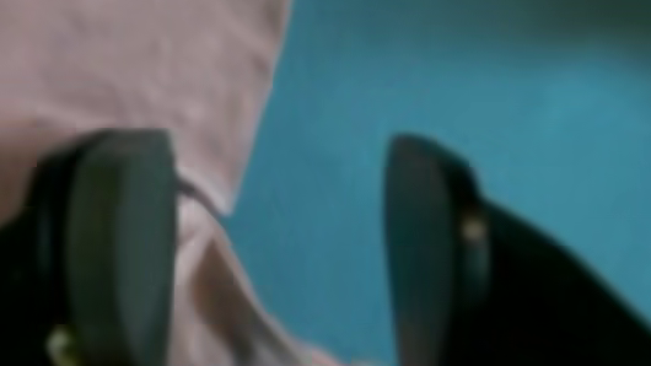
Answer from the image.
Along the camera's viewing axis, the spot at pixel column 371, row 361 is 8in out.
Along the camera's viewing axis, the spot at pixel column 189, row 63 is 8in out.
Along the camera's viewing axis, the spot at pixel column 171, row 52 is 8in out.
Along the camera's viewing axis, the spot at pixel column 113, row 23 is 8in out.
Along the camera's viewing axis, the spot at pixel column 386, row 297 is 8in out.
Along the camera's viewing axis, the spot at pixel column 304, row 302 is 8in out.
